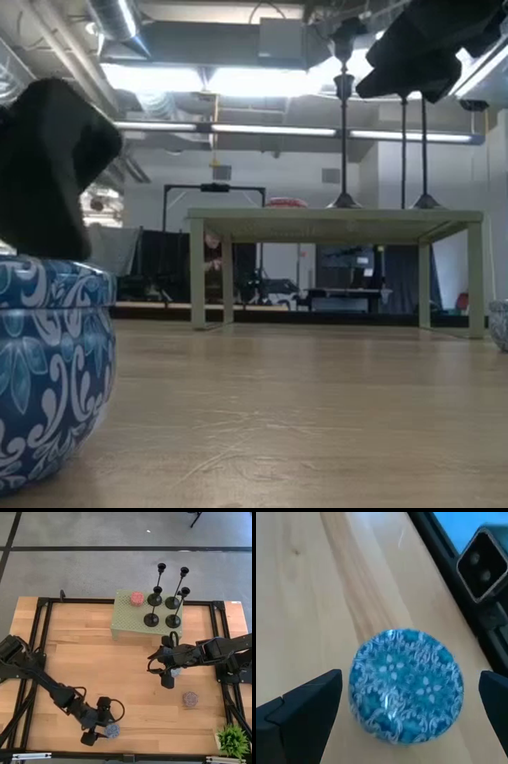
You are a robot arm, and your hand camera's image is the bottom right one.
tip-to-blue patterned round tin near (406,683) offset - Left by 0.1 cm, down by 0.3 cm and forward by 0.1 cm.
